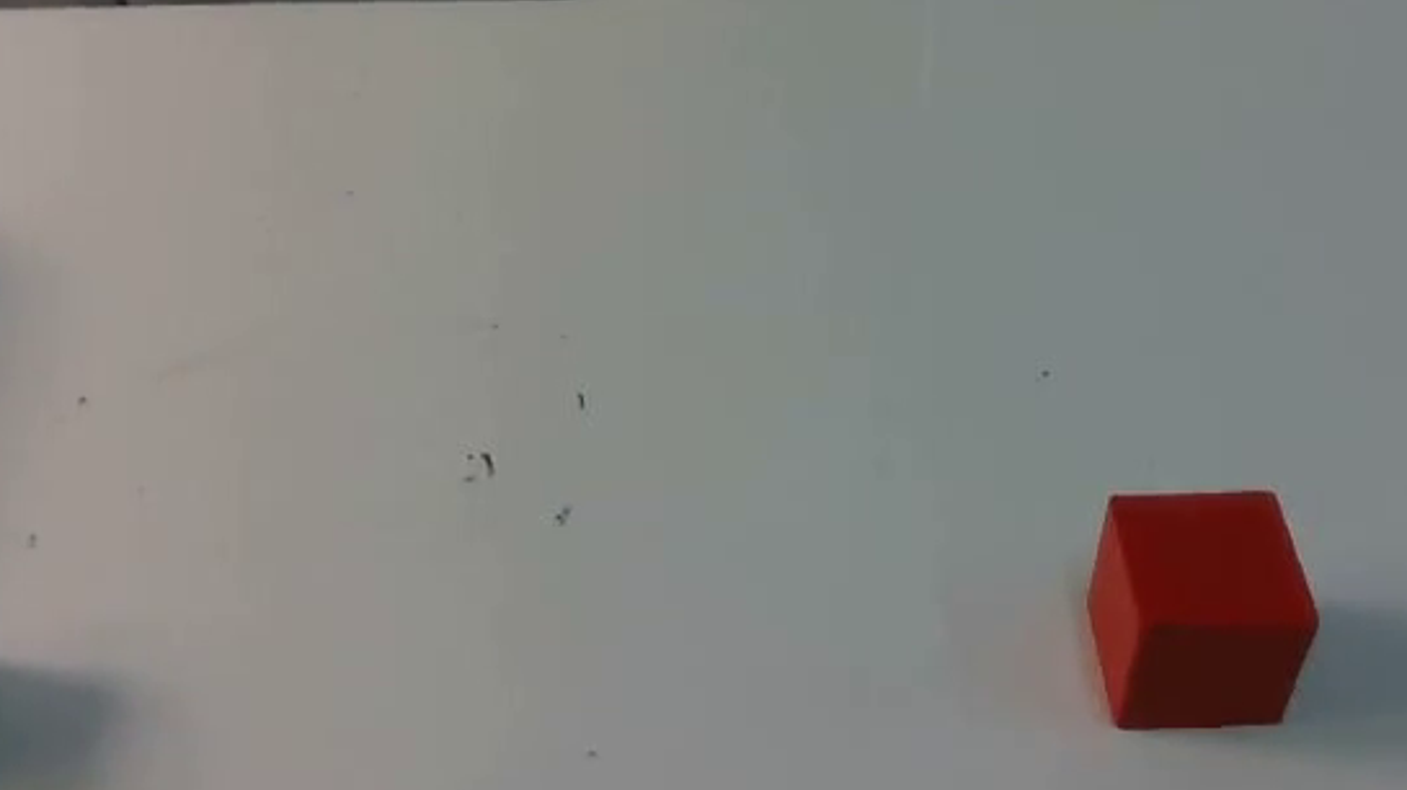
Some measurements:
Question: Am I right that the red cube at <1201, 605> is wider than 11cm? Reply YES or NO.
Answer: NO

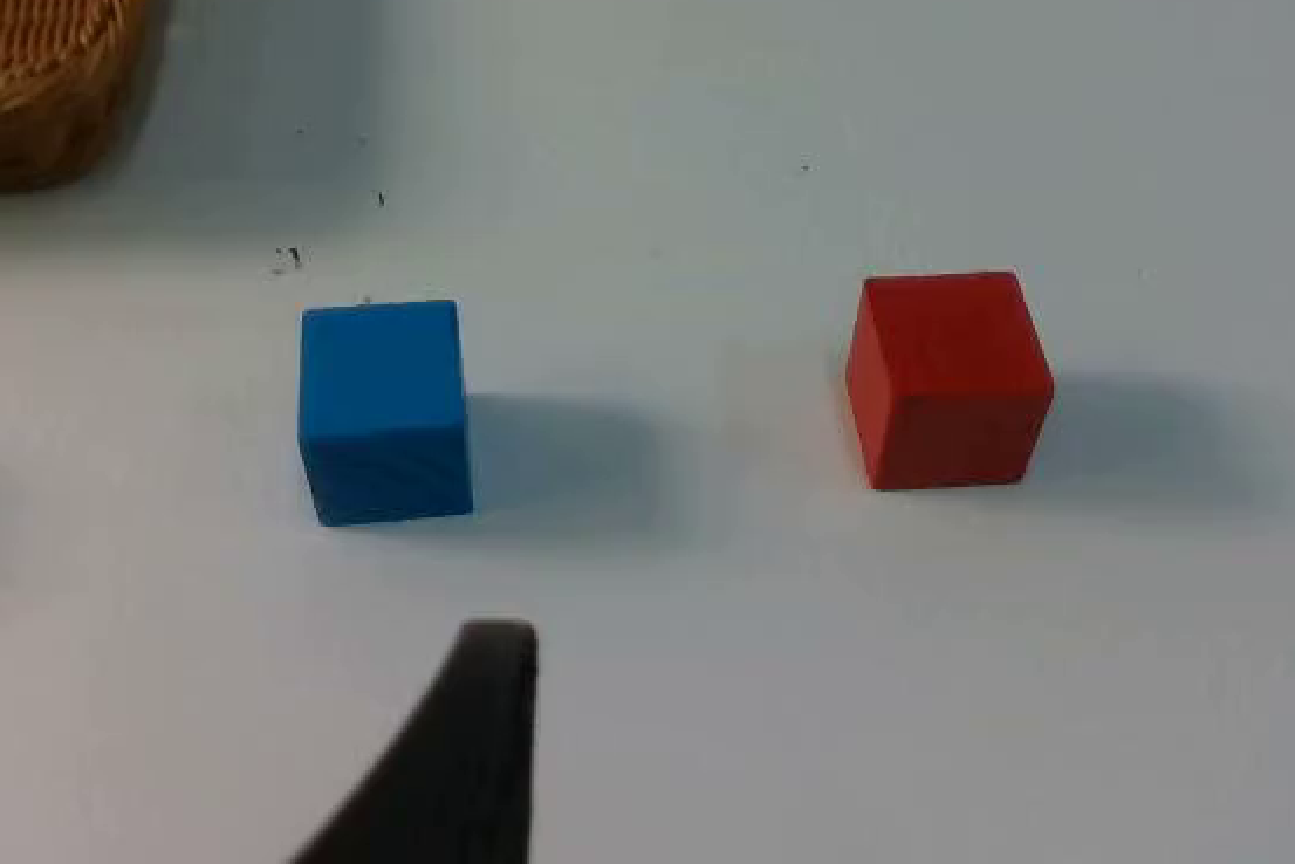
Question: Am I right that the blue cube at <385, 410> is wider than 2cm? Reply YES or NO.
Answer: YES

